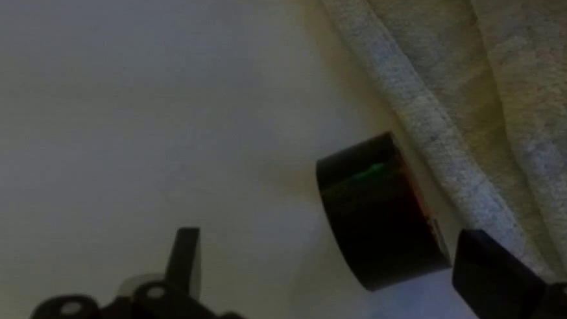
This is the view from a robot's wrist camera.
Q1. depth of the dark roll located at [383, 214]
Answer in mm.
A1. Roughly 144 millimeters

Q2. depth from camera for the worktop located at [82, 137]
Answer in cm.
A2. Roughly 21.5 centimeters

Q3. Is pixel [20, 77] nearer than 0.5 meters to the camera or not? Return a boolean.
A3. True

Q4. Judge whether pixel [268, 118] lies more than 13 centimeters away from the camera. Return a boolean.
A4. True

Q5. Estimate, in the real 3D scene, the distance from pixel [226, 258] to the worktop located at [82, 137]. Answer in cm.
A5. Roughly 8.8 centimeters

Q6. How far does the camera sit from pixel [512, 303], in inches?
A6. Roughly 5.2 inches

